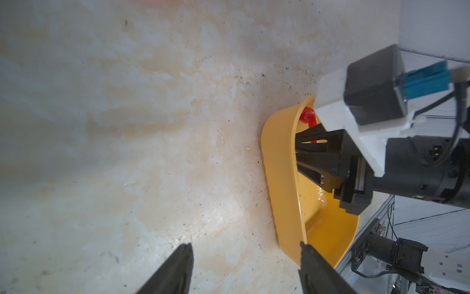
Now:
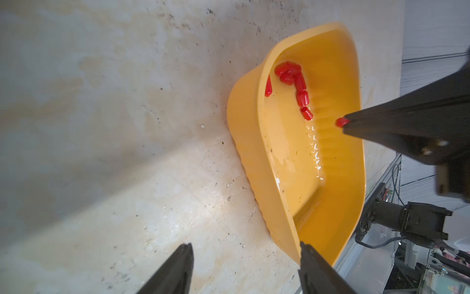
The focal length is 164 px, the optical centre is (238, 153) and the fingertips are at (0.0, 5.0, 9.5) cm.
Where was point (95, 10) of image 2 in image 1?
[204, 74]
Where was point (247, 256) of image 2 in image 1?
[263, 257]
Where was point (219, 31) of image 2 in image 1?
[266, 87]
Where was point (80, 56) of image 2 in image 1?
[192, 98]
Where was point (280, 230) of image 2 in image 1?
[290, 234]
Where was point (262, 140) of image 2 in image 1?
[290, 156]
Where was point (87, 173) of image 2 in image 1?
[180, 169]
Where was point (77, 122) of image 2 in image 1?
[182, 136]
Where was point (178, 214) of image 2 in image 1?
[223, 210]
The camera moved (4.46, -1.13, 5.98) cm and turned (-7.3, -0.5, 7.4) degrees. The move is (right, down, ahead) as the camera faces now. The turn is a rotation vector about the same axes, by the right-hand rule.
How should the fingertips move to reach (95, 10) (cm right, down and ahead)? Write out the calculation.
Same point in image 1: (204, 74)
Lens distortion: small
Corrected for the turn = (204, 74) rotated by (7.3, 0.5, -7.4) degrees = (191, 52)
Shift in x = 191 − 95 = 96 px
Pixels from centre = 191 − 238 = -47 px
Depth = (focal length × move right − pixels from centre × move ahead) / shift = (164 × 4.46 − (-47) × 5.98) / 96 = (731.44 − (-281.06)) / 96 = 1012.5 / 96 = 10.5 cm
Right of the camera ≈ -9.2 cm
Down from the camera ≈ -8.5 cm
Offset = (right, down, depth) − fingertips = (-9.2, -8.5, 10.5) − (0.0, 5.0, 9.5) = (-9.2, -13.5, 1.0) cm
Between the fingers? no
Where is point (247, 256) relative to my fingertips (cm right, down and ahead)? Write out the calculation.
Same point in image 1: (263, 257)
Lens distortion: small
Corrected for the turn = (263, 257) rotated by (7.3, 0.5, -7.4) degrees = (274, 226)
Shift in y = 226 − 256 = -30 px
Pixels from centre = 226 − 153 = 73 px
Depth = (focal length × move down − pixels from centre × move ahead) / shift = (164 × (-1.13) − 73 × 5.98) / (-30) = (-185.32 − 436.54) / (-30) = -621.86 / (-30) = 20.7 cm
Right of the camera ≈ 1.1 cm
Down from the camera ≈ 12.2 cm
Offset = (right, down, depth) − fingertips = (1.1, 12.2, 20.7) − (0.0, 5.0, 9.5) = (1.1, 7.2, 11.2) cm
Between the fingers? no
